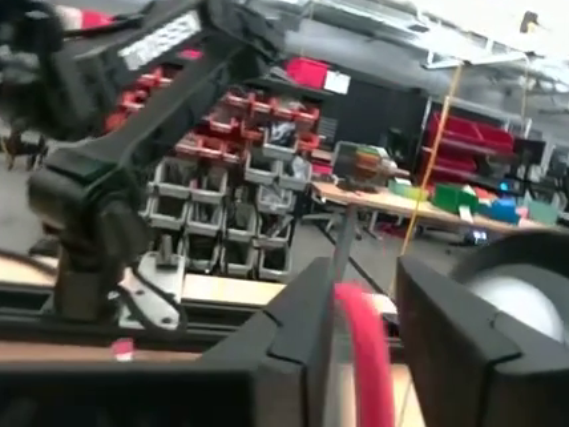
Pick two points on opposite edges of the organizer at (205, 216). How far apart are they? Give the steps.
Real size ≈ 16.3 cm
Edges: (186, 217), (223, 221)
Size in pixels = √((223 − 186)² + (221 − 217)²) = 37 px
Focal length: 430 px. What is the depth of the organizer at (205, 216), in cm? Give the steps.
Distance from the camera = focal length × real size ÷ size in pixels = 430 × 16.3 ÷ 37 = 189.4 cm
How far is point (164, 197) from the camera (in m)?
1.869
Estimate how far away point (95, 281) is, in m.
0.366
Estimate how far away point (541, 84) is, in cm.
455.8
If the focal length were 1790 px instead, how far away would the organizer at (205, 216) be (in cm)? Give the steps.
Distance from the camera = focal length × real size ÷ size in pixels = 1790 × 16.3 ÷ 37 = 788.6 cm
